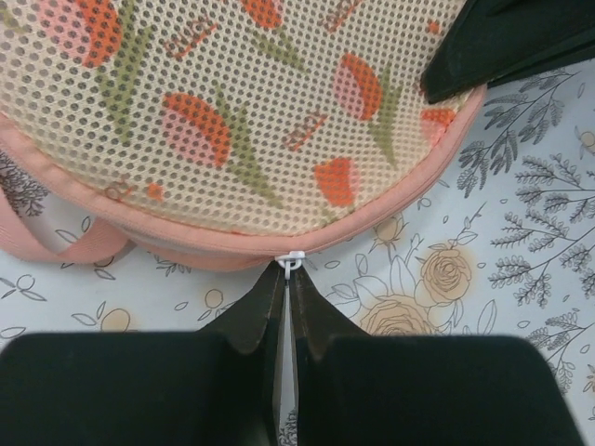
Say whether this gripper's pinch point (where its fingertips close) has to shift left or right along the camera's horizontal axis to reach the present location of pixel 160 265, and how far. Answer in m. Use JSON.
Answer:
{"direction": "left", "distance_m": 0.057}

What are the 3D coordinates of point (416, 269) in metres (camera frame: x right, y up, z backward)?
(0.062, -0.022, -0.180)

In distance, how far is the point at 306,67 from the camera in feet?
0.467

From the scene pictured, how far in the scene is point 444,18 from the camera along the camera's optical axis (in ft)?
0.512

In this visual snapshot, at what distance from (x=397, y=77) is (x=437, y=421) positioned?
15.2 centimetres

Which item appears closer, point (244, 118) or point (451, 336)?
point (451, 336)

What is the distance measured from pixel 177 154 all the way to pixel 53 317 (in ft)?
0.310

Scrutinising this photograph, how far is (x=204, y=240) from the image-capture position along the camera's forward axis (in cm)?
12.7

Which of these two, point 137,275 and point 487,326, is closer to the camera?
point 137,275

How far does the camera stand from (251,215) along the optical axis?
0.133m

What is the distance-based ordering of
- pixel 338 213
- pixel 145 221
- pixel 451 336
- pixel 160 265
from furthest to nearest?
pixel 160 265 > pixel 338 213 > pixel 145 221 > pixel 451 336

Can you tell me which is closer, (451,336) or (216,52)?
(451,336)

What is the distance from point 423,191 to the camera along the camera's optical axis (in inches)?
5.96

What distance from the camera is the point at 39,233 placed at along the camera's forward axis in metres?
0.158

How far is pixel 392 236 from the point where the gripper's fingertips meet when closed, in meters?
0.063

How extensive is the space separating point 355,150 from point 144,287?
0.109m

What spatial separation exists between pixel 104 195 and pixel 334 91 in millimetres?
94

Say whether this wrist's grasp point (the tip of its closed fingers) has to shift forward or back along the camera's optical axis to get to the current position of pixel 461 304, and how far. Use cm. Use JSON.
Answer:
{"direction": "forward", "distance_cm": 3.2}

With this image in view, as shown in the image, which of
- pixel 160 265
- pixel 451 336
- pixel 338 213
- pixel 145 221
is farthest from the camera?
pixel 160 265

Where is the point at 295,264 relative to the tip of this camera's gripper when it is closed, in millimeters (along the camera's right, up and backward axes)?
(3, 4, 12)

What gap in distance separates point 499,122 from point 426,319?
0.116m

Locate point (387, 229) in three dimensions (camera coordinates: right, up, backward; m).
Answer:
(0.048, -0.001, -0.181)

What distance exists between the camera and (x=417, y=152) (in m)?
0.150

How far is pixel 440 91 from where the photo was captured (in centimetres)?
15.3

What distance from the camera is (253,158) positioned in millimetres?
133

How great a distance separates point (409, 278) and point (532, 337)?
72mm

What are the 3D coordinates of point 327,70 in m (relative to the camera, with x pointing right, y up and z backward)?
(0.015, 0.063, -0.145)
